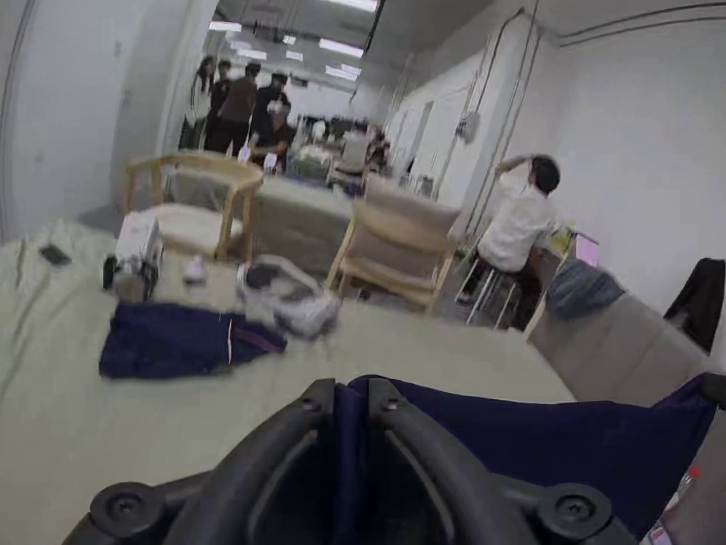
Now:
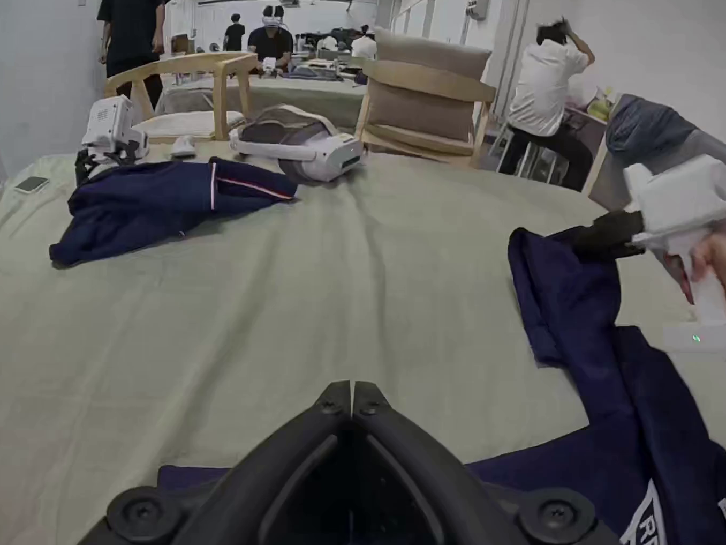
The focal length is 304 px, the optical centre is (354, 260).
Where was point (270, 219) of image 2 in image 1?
[266, 368]
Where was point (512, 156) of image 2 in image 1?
[477, 275]
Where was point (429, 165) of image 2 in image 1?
[390, 316]
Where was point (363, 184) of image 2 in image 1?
[337, 338]
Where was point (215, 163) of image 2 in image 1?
[231, 321]
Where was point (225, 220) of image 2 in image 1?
[233, 364]
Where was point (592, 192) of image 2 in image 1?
[532, 335]
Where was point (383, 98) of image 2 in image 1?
[364, 236]
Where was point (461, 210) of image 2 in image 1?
[405, 368]
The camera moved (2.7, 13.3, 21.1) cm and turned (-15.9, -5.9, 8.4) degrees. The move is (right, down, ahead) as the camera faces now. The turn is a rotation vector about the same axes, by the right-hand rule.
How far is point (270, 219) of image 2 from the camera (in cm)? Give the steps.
Match in image 1: (266, 368)
Lens distortion: too large to triangulate
Depth by eye ~ 43.4 cm
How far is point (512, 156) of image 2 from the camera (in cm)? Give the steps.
Match in image 1: (477, 275)
Lens distortion: too large to triangulate
Depth by eye ~ 200.3 cm
